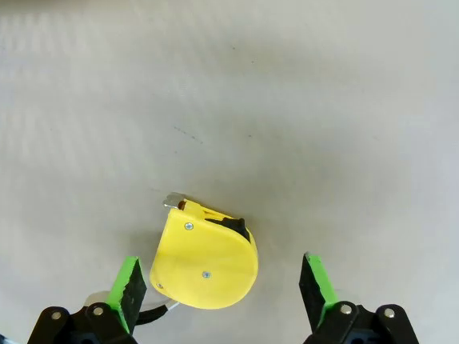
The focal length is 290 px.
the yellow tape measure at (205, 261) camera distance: 149 mm
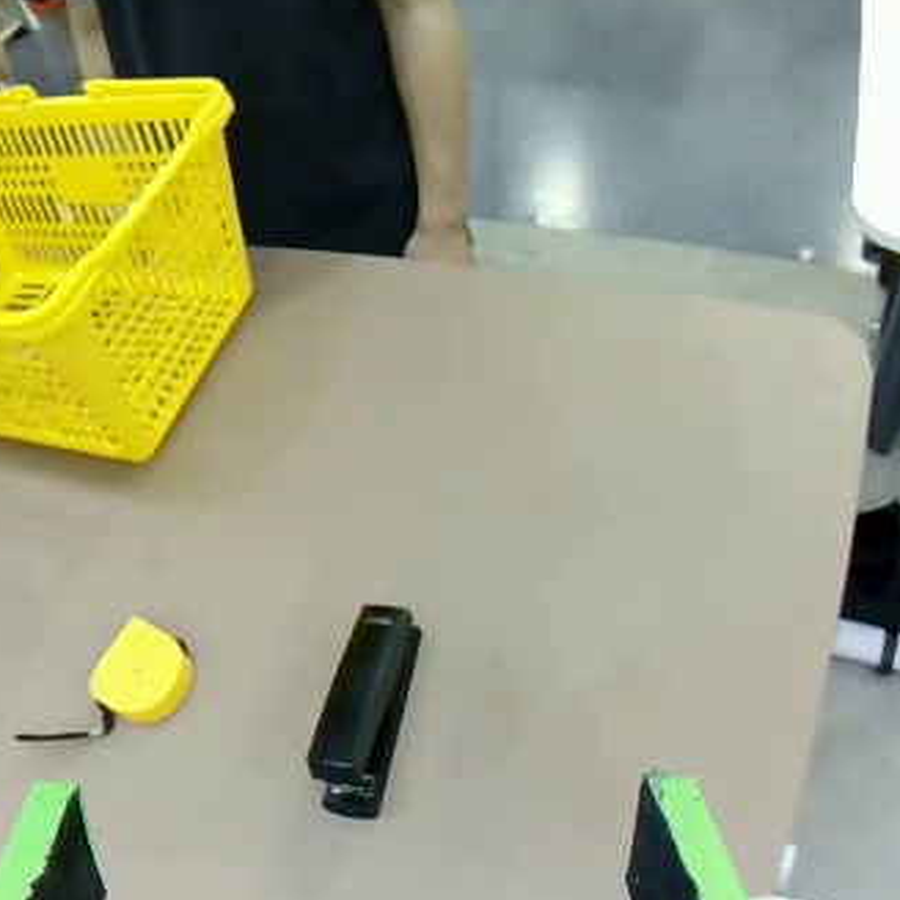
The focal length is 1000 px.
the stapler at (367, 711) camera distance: 527 mm
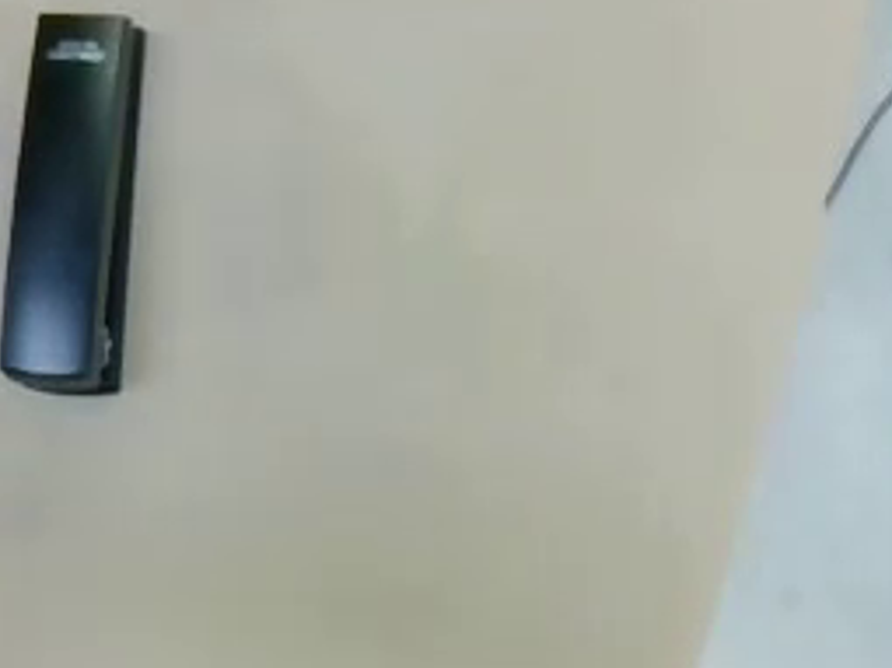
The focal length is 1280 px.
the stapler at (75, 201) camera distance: 362 mm
